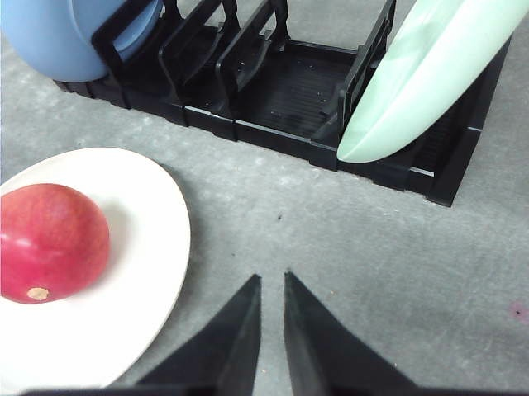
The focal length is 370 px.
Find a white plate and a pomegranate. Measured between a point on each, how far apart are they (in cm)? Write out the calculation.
White plate: pixel (78, 341), depth ~ 25.4 cm
Pomegranate: pixel (54, 235), depth ~ 21.8 cm
Gap in the image plane ~ 7.6 cm
Depth gap = 25.4 - 21.8 = 3.6 cm
Distance = sqrt(gap in the image plane**2 + depth gap**2) = sqrt(7.6**2 + 3.6**2) = 8.4 cm
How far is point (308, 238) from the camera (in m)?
0.265
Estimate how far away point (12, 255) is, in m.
0.206
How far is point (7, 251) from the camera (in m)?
0.206
